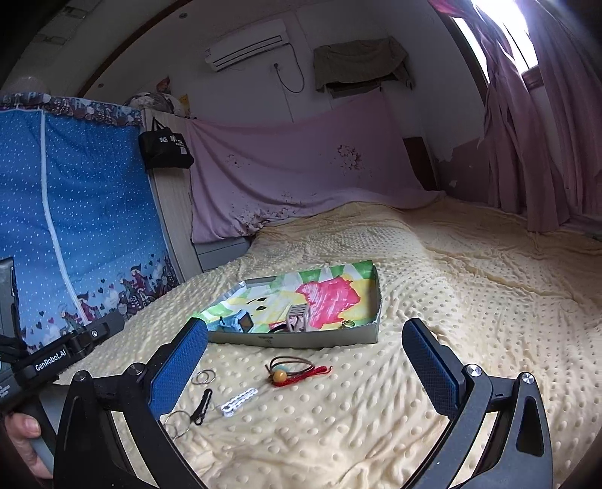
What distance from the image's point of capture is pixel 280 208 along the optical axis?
153.1cm

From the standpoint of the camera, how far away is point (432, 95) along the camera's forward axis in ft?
3.753

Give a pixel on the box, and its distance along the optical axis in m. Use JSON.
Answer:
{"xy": [301, 339], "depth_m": 0.318}

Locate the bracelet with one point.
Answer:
(297,371)

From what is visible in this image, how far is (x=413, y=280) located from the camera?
1.426 feet

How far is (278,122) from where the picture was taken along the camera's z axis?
1.710m

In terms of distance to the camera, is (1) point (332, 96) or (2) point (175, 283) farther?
(1) point (332, 96)

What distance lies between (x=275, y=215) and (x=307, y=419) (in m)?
1.396

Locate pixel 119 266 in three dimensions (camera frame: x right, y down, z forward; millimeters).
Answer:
(-896, 64, 875)

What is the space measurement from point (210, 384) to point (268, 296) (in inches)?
11.86

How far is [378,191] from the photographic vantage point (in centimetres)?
159.3

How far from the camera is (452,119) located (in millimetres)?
1049

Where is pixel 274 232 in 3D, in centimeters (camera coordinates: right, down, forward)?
(-16.9, -13.3, 141.4)

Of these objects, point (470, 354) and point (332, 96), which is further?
point (332, 96)

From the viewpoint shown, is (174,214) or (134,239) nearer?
(134,239)

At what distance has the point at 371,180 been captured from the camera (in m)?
1.627

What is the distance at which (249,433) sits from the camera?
0.603ft

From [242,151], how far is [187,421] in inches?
74.82

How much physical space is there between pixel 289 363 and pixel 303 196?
1.385m
